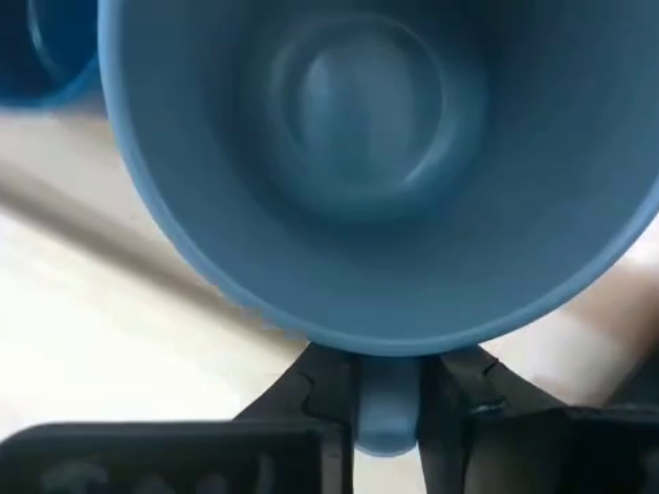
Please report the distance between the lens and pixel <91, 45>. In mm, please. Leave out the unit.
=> 258
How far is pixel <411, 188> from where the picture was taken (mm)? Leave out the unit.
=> 146
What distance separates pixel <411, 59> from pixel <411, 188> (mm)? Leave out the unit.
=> 40
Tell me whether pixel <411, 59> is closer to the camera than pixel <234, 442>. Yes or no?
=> No.
